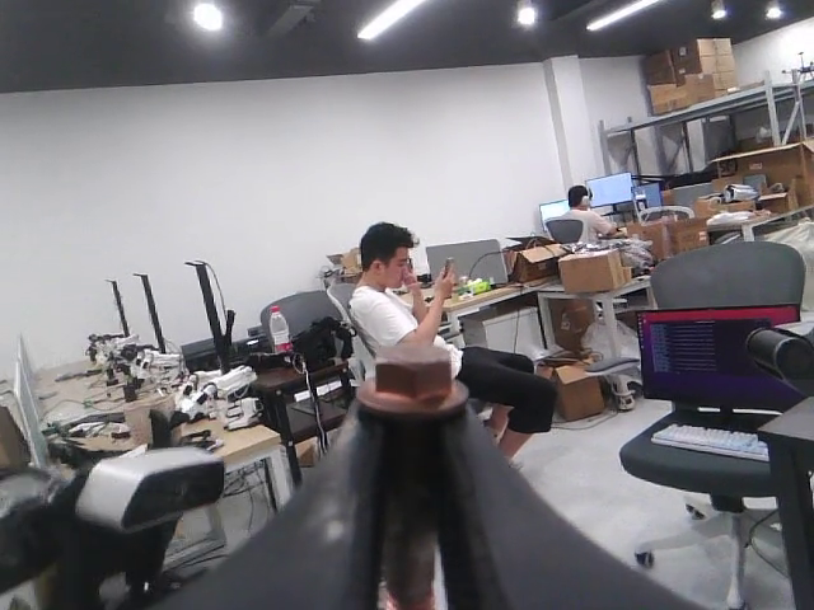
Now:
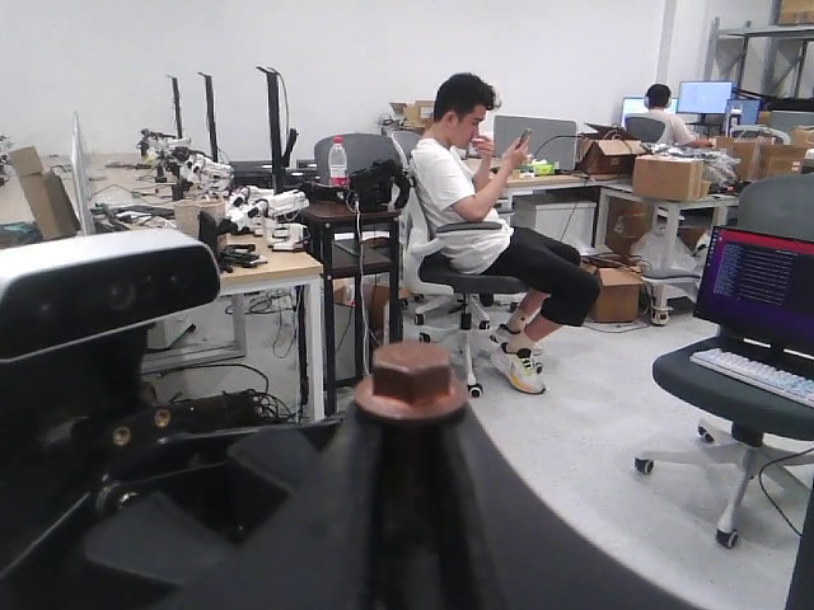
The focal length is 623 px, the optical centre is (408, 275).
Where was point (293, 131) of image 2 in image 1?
[230, 312]
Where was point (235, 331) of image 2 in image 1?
[211, 520]
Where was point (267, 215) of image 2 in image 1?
[217, 397]
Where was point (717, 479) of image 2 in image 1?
[718, 555]
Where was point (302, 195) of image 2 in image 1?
[248, 369]
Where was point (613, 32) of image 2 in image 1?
[514, 152]
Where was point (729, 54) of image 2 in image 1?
[621, 147]
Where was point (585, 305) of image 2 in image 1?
[548, 409]
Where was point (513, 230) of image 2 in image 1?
[462, 352]
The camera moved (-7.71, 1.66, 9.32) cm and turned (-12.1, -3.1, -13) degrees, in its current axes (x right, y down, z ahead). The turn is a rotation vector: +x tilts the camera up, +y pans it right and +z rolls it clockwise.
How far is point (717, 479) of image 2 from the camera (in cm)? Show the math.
In image 1: (718, 555)
Lens distortion: small
Corrected for the turn = (718, 555) rotated by (12.1, 3.1, 13) degrees = (681, 475)
Shift in x = 681 − 717 = -36 px
Pixels from centre = 681 − 408 = 273 px
Depth = (focal length × move right − pixels from centre × move ahead) / shift = (623 × (-7.71) − 273 × 9.32) / (-36) = (-4803.33 − 2544.36) / (-36) = -7347.69 / (-36) = 204.1 cm
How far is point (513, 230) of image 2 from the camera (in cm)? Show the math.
In image 1: (462, 352)
Lens distortion: small
Corrected for the turn = (462, 352) rotated by (12.1, 3.1, 13) degrees = (492, 235)
Shift in x = 492 − 513 = -21 px
Pixels from centre = 492 − 408 = 84 px
Depth = (focal length × move right − pixels from centre × move ahead) / shift = (623 × (-7.71) − 84 × 9.32) / (-21) = (-4803.33 − 782.88) / (-21) = -5586.21 / (-21) = 266.0 cm
